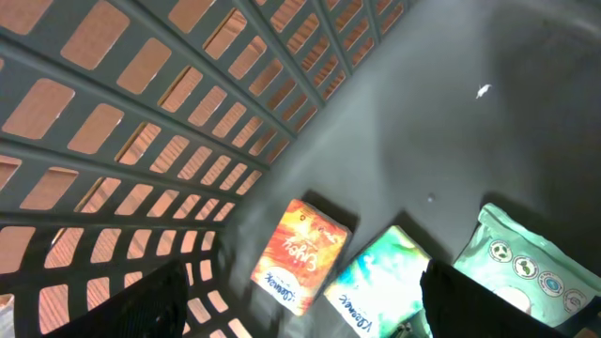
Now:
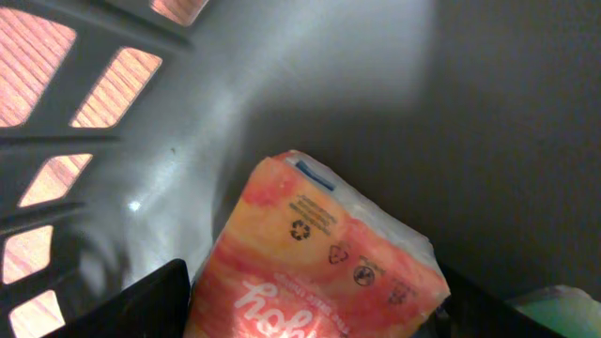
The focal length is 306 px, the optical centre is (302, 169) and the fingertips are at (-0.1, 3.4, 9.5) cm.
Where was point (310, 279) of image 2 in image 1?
[305, 233]
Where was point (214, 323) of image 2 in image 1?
[275, 254]
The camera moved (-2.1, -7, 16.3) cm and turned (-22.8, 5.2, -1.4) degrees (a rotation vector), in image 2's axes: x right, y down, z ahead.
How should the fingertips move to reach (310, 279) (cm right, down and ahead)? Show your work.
Same point in image 1: (305, 233)
Lens distortion: small
With the camera's turn undone = (305, 233) rotated by (22.8, -5.2, 1.4) degrees = (277, 109)
Disparity in y = 109 - 279 = -170 px
Pixels from centre = 109 - 169 = -60 px
Depth = (focal length * move down - pixels from centre * move ahead) / disparity = (306 * (-7) - (-60) * 16.3) / (-170) = (-2142 - (-978)) / (-170) = -1164 / (-170) = 6.8 cm
Right of the camera = (x - centre x) * depth / focal length = (310 - 302) * 6.8 / 306 = 0.2 cm
Down from the camera = (y - centre y) * depth / focal length = (279 - 169) * 6.8 / 306 = 2.4 cm
From the fingertips = (right, down, depth) - fingertips = (0.2, 2.4, 6.8) - (-0.1, 3.4, 9.5) = (0.3, -1.0, -2.7) cm
Between the fingers? no
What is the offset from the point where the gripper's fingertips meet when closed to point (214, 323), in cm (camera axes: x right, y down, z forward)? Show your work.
Same point in image 1: (275, 254)
Lens distortion: small
With the camera's turn undone = (275, 254) rotated by (22.8, -5.2, 1.4) degrees = (247, 129)
Disparity in y = 129 - 323 = -194 px
Pixels from centre = 129 - 169 = -40 px
Depth = (focal length * move down - pixels from centre * move ahead) / disparity = (306 * (-7) - (-40) * 16.3) / (-194) = (-2142 - (-652)) / (-194) = -1490 / (-194) = 7.7 cm
Right of the camera = (x - centre x) * depth / focal length = (214 - 302) * 7.7 / 306 = -2.2 cm
Down from the camera = (y - centre y) * depth / focal length = (323 - 169) * 7.7 / 306 = 3.9 cm
From the fingertips = (right, down, depth) - fingertips = (-2.2, 3.9, 7.7) - (-0.1, 3.4, 9.5) = (-2.1, 0.5, -1.8) cm
Between the fingers? maybe
